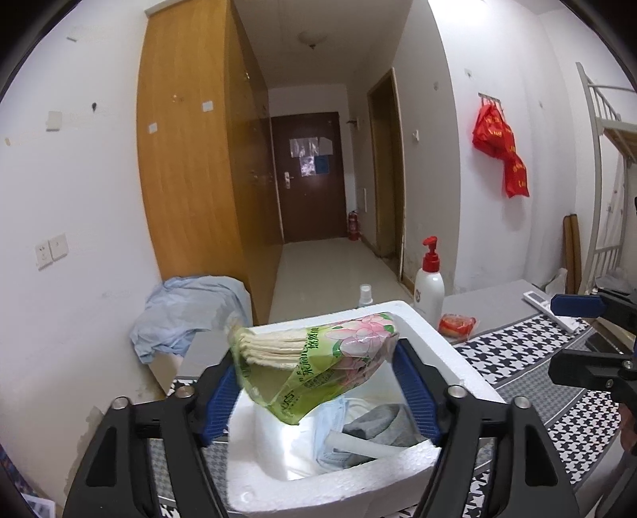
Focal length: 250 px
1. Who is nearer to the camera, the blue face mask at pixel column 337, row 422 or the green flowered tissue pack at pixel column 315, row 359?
the green flowered tissue pack
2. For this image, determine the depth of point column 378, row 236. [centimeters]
about 285.0 cm
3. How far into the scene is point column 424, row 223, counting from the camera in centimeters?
about 169.8 cm
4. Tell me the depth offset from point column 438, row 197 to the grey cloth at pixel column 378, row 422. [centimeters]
about -122.4 cm
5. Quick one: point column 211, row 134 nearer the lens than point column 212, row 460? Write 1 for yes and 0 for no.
0
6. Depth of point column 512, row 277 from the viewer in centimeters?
about 144.5 cm
